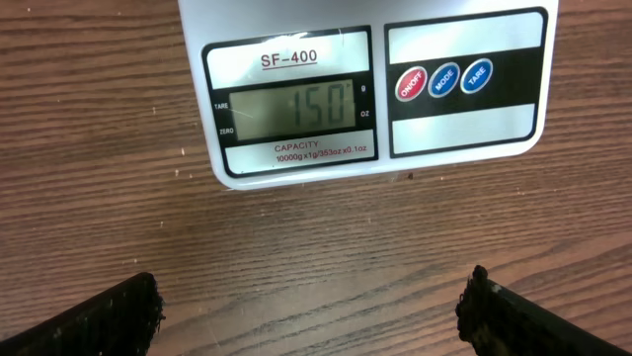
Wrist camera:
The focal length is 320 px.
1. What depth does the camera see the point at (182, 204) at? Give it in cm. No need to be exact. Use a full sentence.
The z-distance from the camera to the point at (182, 204) is 16cm.
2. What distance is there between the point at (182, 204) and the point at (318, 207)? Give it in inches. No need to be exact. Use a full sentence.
The Euclidean distance from the point at (182, 204) to the point at (318, 207) measures 3in.
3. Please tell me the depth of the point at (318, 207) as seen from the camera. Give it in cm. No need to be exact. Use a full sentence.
From the viewpoint of this photo, the point at (318, 207) is 16cm away.
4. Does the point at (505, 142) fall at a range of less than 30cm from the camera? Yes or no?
yes
